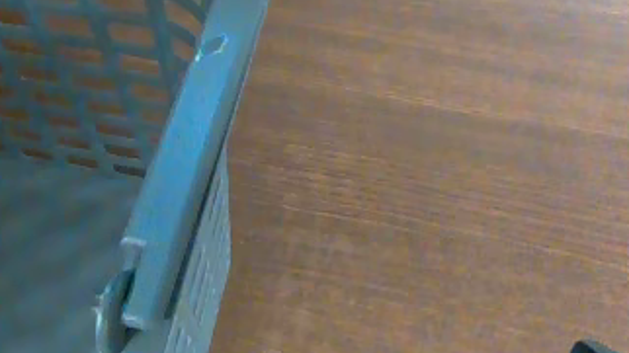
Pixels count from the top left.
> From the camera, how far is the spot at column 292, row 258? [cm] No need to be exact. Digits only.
45
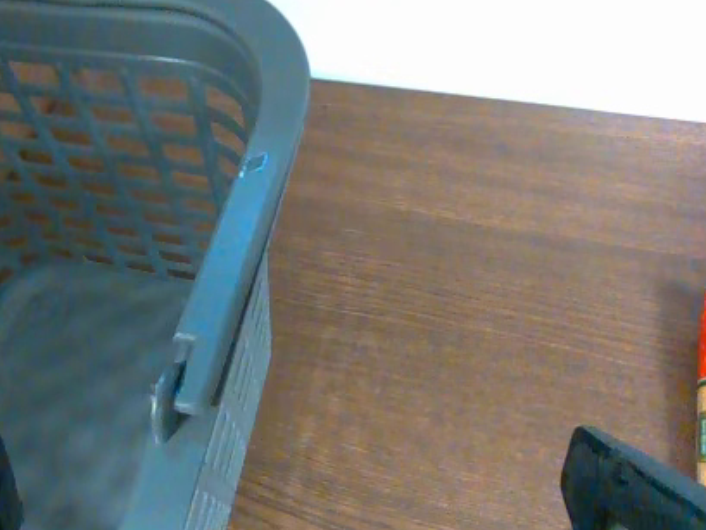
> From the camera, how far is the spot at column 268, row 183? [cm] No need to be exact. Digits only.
18
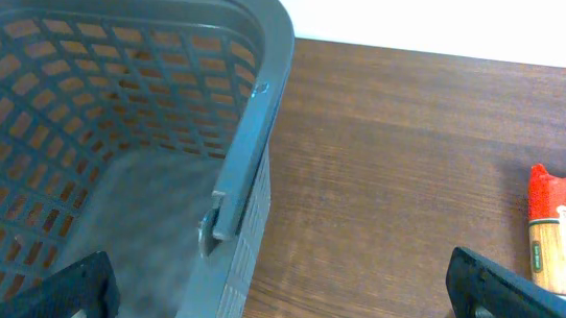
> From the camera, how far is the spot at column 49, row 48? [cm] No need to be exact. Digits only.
32
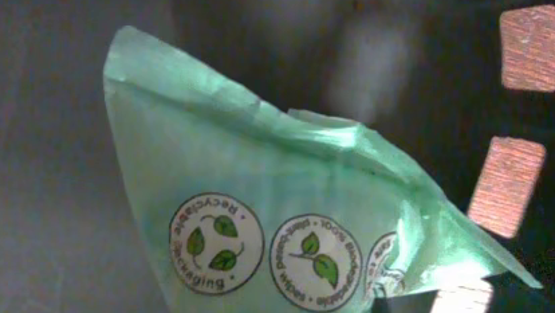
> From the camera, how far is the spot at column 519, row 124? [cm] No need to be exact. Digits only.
16
